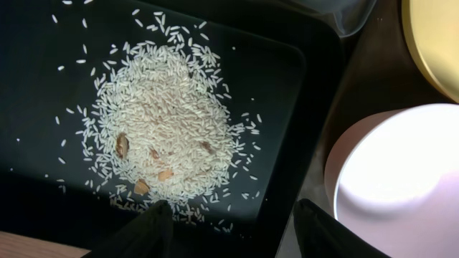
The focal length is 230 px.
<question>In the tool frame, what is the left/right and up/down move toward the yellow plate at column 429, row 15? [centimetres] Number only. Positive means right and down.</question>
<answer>+14.6, -7.3</answer>
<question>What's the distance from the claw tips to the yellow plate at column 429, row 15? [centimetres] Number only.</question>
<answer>20.2</answer>
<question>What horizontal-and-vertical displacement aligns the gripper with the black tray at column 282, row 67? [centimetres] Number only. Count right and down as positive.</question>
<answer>+4.0, -3.7</answer>
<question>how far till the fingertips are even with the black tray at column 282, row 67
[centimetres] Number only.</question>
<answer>11.2</answer>
